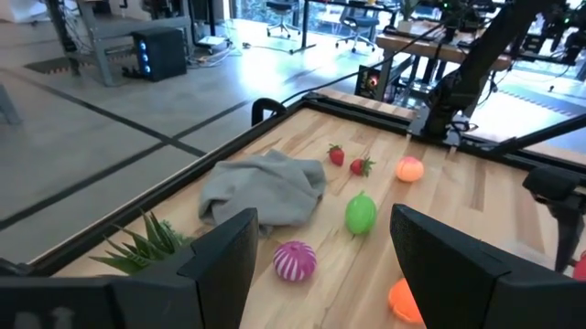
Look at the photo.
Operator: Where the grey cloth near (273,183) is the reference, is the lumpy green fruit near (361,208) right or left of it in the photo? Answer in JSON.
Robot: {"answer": "right"}
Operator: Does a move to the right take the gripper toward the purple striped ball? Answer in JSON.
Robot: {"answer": false}
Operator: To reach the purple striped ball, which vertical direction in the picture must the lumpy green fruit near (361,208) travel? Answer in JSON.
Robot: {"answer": "down"}
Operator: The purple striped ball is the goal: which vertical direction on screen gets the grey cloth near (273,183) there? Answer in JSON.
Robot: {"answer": "down"}
